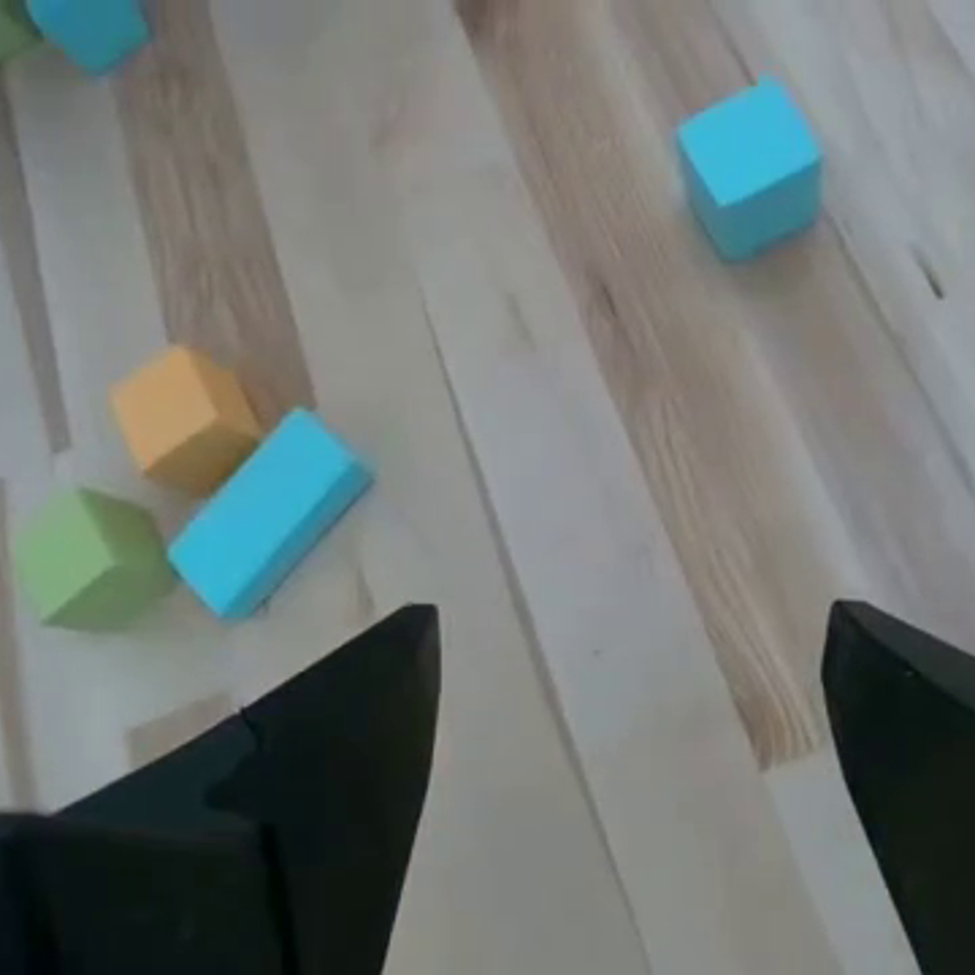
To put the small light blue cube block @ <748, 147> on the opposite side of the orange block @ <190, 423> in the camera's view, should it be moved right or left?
left
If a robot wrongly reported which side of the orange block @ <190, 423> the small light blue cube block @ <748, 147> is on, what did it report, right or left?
left
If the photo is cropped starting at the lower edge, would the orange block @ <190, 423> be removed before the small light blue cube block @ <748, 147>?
yes
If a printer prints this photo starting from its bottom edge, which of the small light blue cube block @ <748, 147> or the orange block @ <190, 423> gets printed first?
the orange block
